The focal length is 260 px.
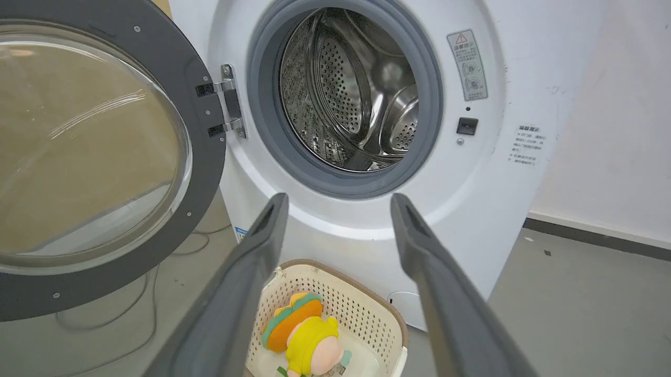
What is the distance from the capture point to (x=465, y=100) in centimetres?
32.0

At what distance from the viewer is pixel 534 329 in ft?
1.86

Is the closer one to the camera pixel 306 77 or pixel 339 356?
pixel 339 356

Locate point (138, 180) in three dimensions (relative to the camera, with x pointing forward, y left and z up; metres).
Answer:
(0.409, 0.316, 0.010)

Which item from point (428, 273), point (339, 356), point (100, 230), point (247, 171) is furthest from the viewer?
point (247, 171)

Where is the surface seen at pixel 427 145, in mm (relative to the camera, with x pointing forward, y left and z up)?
(367, -133, 60)

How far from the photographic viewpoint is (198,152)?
1.507ft

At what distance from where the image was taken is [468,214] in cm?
37.3

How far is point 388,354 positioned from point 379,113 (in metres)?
0.61

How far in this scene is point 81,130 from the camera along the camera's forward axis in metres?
0.33

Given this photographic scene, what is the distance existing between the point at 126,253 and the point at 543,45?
617 millimetres

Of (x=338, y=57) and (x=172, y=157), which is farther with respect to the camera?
(x=338, y=57)

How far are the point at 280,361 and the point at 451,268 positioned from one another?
1.813 ft

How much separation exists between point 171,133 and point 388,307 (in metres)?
0.48

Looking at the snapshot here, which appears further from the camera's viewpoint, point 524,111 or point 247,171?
point 247,171

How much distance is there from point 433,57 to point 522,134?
0.14 metres

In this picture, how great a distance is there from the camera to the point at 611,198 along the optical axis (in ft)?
2.27

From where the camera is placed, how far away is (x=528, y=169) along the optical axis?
0.31 metres

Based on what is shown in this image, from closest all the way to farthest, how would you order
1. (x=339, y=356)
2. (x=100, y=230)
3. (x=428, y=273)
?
(x=428, y=273) < (x=100, y=230) < (x=339, y=356)

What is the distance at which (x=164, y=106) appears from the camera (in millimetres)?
390

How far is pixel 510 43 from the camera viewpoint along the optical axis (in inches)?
10.22

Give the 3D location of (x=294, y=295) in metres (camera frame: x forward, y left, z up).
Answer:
(0.565, 0.087, -0.240)

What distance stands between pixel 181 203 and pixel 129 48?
254mm
